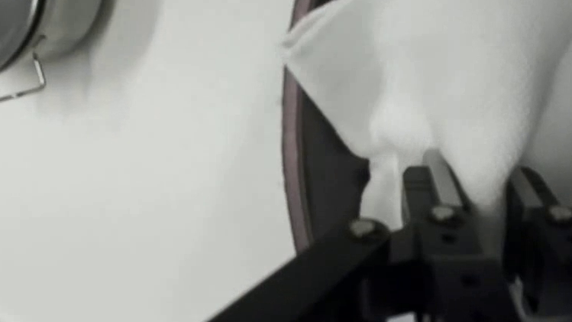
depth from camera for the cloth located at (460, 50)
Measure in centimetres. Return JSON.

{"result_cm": 14.0}

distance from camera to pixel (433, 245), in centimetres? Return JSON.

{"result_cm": 11.2}

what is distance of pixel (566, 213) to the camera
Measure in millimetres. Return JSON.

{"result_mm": 122}

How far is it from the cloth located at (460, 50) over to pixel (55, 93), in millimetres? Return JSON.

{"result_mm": 222}

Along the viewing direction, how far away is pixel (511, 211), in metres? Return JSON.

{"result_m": 0.135}

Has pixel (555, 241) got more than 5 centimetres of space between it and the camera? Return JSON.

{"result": true}

